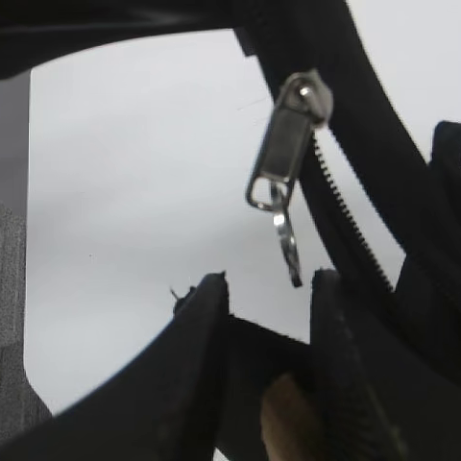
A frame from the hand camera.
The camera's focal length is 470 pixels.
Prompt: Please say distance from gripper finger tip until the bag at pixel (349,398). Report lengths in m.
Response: About 0.044 meters from the bag at pixel (349,398).

